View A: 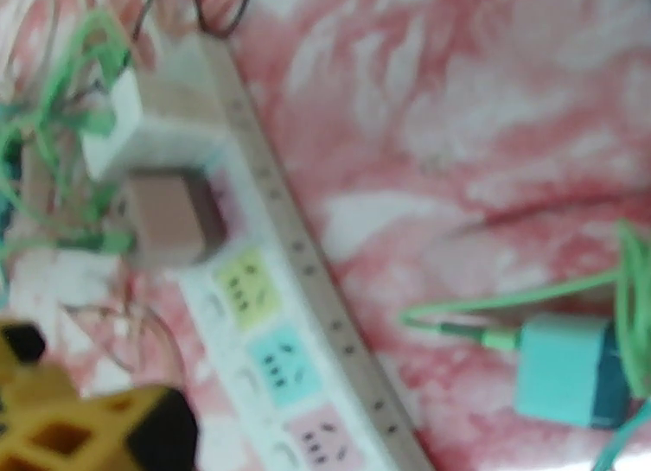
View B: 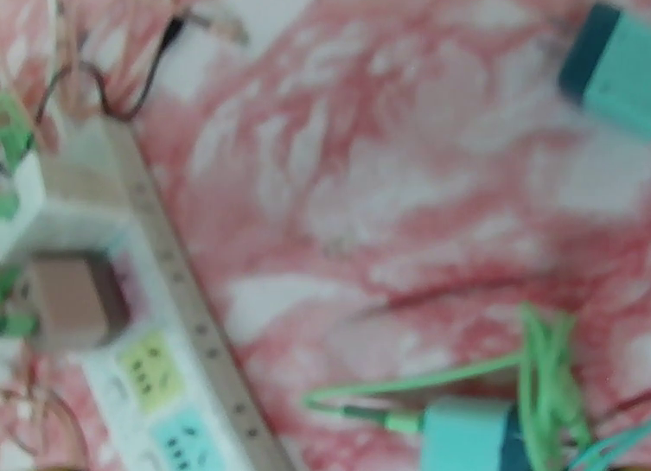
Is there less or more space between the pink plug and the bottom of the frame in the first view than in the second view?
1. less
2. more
2. more
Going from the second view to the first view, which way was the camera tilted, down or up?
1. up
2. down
2. down
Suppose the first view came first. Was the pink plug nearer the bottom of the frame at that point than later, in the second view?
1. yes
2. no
2. no
